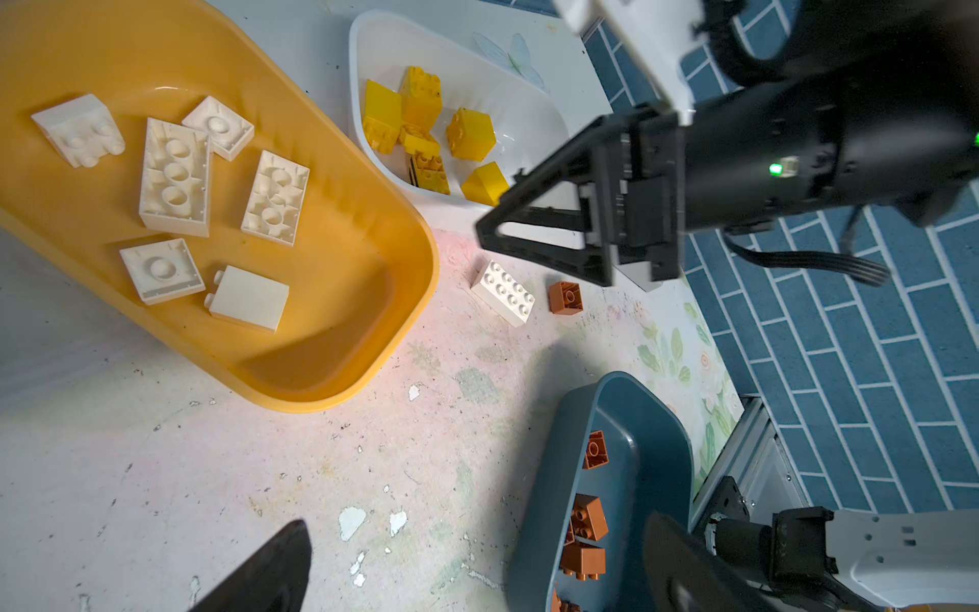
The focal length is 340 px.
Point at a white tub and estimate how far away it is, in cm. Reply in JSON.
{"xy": [529, 111], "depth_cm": 40.7}
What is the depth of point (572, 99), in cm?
55.6
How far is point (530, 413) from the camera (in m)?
0.362
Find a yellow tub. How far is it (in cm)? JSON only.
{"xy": [339, 296], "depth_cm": 28.1}
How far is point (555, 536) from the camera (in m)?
0.269
